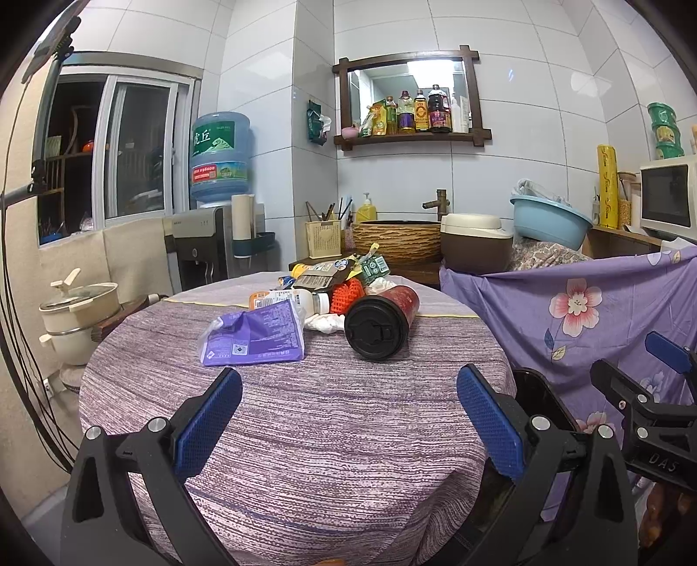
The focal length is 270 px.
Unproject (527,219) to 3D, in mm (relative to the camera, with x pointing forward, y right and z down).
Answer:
(750, 614, -250)

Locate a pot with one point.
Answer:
(78,313)

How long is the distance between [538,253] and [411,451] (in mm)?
766

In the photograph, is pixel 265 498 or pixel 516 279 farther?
pixel 516 279

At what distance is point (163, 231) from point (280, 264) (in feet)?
1.84

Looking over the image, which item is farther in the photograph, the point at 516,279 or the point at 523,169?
the point at 523,169

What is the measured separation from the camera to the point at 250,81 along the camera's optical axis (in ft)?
2.98

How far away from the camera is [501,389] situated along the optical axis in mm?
279

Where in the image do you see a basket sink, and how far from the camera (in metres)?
[398,240], 0.863 metres

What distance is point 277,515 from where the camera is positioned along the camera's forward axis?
13.9 centimetres

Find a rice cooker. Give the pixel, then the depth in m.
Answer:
(477, 242), 0.705 m

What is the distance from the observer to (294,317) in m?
0.39

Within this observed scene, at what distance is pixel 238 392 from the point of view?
0.10 meters

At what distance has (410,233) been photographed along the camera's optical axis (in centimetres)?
84.8

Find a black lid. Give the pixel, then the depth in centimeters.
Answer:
(381, 317), 33.0 centimeters

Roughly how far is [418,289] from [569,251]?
1.732 feet

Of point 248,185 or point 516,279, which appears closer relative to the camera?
point 516,279

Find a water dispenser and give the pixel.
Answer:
(216, 208)

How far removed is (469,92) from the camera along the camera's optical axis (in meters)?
0.89

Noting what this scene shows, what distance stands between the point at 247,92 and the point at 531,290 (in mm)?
1401

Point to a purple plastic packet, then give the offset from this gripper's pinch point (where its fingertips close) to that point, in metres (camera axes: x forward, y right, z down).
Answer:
(255, 334), offset (0.253, -0.142, 0.029)

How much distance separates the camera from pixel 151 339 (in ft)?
1.28

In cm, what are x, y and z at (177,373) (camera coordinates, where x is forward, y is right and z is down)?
(30.6, -24.0, 11.4)
